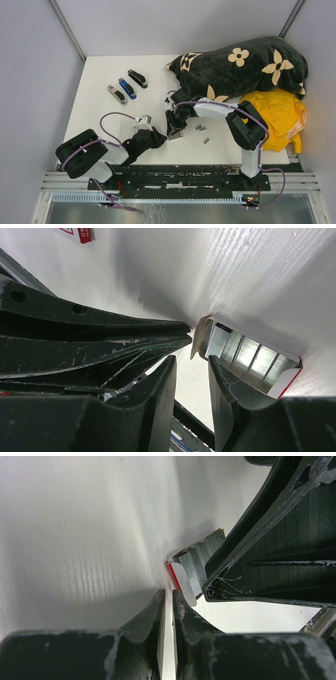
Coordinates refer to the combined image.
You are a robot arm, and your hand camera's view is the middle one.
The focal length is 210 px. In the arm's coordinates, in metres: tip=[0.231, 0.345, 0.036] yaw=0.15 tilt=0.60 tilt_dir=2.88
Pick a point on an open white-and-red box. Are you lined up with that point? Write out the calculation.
Open white-and-red box: at (288, 382)
Where the gripper would land if it went straight down: (210, 337)
Gap right in the picture ≈ 0.063 m
Gap up in the picture ≈ -0.007 m
Picture right, in the arm's axes = (cos(yaw), sin(yaw)) = (cos(0.15), sin(0.15)) = (0.989, 0.149)
Picture up, in the arm's axes = (-sin(yaw), cos(yaw)) = (-0.149, 0.989)
Move = gap right · picture right + gap up · picture up = 0.063 · (0.989, 0.149) + (-0.007) · (-0.149, 0.989) = (0.063, 0.002) m
Goal = tip + move = (0.231, 0.345) + (0.063, 0.002) = (0.294, 0.347) m
Distance to move = √(0.063² + 0.002²) = 0.063 m
Lined up (within 0.02 m)? 0.063 ≥ 0.02, so no
